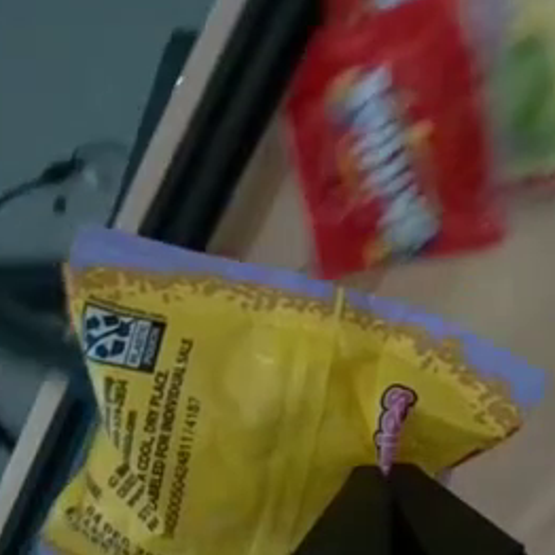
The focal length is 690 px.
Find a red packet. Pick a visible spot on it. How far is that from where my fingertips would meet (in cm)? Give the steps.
Where the fingertips would meet: at (375, 498), depth ≈ 11.0 cm
Red packet: at (384, 96), depth ≈ 22.4 cm
Forward = object depth − fingertip depth = 22.4 − 11.0 = 11.4 cm
Right of the fingertips ≈ 1.4 cm
Down from the fingertips ≈ -11.2 cm
Distance = √(forward² + right² + down²) = √(11.4² + 1.4² + (-11.2)²) = 16.0 cm
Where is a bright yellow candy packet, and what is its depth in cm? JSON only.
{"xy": [276, 380], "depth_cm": 10.2}
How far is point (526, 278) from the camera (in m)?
0.231
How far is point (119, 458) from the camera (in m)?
0.106
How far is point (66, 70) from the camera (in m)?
1.199
